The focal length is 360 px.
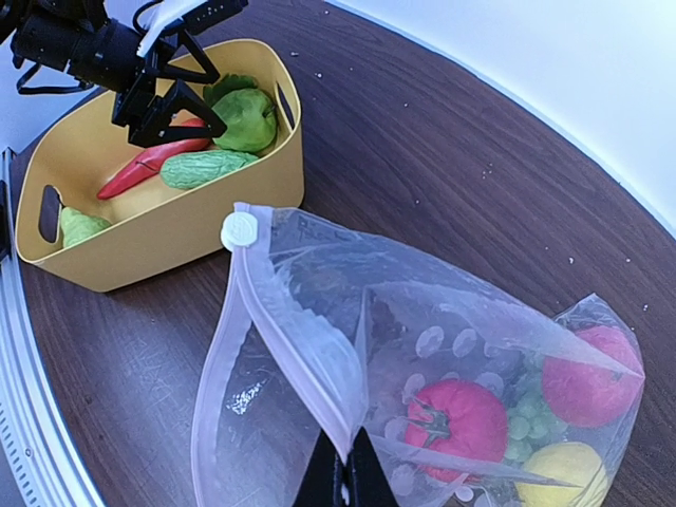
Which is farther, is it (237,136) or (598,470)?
(237,136)

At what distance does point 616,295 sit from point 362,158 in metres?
0.326

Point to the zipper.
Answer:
(277, 322)

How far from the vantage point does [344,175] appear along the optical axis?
0.392 meters

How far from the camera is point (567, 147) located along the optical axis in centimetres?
39.7

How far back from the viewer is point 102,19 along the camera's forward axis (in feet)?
0.625

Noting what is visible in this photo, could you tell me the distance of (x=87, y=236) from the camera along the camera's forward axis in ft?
0.997

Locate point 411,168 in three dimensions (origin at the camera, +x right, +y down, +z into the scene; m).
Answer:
(0.076, -0.093, 0.391)

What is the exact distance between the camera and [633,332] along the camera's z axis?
288mm

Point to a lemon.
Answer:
(565,470)

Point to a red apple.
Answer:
(454,417)

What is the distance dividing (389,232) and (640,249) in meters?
0.313

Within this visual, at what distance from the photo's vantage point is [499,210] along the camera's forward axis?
0.361 meters

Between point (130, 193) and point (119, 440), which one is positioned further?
point (130, 193)

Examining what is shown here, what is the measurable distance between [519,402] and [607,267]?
0.190 metres

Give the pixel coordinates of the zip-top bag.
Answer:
(317, 349)

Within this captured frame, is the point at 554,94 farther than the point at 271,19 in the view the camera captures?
No

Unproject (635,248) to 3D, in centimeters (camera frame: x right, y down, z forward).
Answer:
(34.8, -0.3, 32.9)

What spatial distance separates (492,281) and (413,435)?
16.4cm

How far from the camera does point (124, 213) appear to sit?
38.9 centimetres

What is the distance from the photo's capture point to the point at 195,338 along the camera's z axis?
0.321 meters
